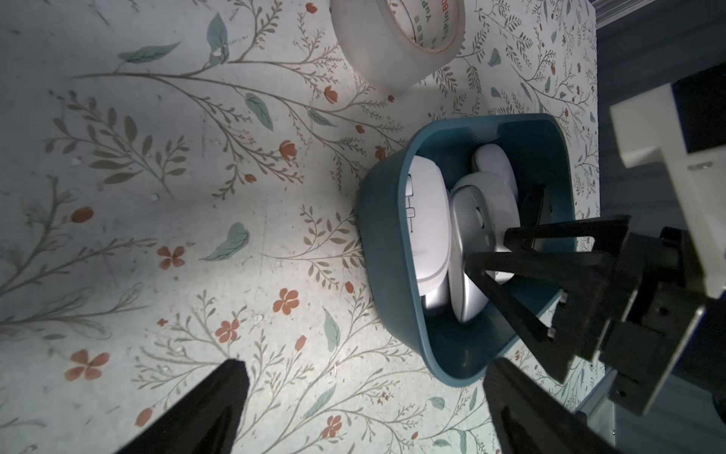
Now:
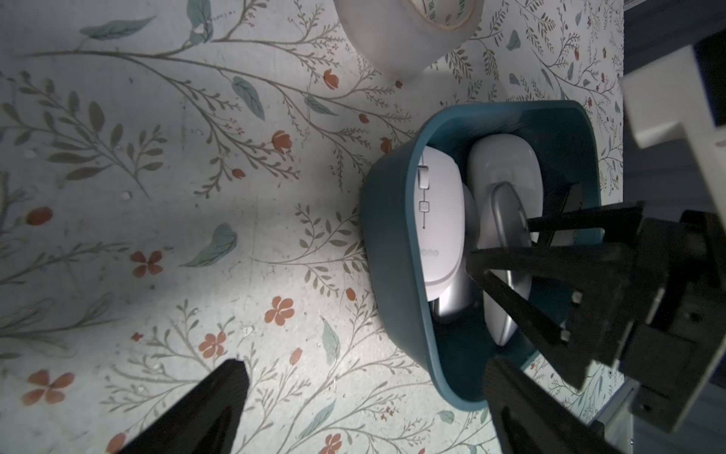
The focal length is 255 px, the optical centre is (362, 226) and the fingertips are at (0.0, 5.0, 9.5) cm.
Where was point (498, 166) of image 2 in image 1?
[479, 174]
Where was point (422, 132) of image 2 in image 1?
[412, 143]
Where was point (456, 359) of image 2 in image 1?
[446, 348]
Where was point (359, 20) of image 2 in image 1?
[355, 43]
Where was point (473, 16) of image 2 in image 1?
[455, 40]
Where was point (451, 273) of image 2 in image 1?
[439, 271]
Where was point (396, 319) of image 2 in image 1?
[391, 311]
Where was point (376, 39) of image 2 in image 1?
[370, 61]
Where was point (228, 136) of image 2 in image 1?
[241, 145]
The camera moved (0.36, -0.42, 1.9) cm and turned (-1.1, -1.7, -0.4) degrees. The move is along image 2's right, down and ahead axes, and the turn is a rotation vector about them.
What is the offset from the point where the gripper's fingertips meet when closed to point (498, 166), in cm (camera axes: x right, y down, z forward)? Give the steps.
Match in image 1: (479, 174)
Lens distortion: small
Corrected for the turn = (479, 174) rotated by (1.1, 1.7, 0.4) degrees = (489, 169)
Shift in x = 489 - 498 = -9 px, too small to triangulate
Estimated depth ≈ 21.0 cm
Right of the camera ≈ 11.2 cm
Down from the camera ≈ -4.6 cm
From the fingertips = (right, down, depth) - fingertips = (11.2, -4.6, 21.0) - (0.0, 5.0, 9.5) = (11.2, -9.6, 11.5) cm
Is that point where the fingertips would close? no
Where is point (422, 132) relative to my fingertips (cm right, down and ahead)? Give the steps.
Match in image 1: (412, 143)
Lens distortion: small
Corrected for the turn = (412, 143) rotated by (1.1, 1.7, 0.4) degrees = (421, 137)
Shift in y = 137 - 132 = 5 px, too small to triangulate
Estimated depth ≈ 12.0 cm
Right of the camera ≈ 2.8 cm
Down from the camera ≈ -4.1 cm
From the fingertips = (right, down, depth) - fingertips = (2.8, -4.1, 12.0) - (0.0, 5.0, 9.5) = (2.8, -9.1, 2.5) cm
Is that point where the fingertips would close? no
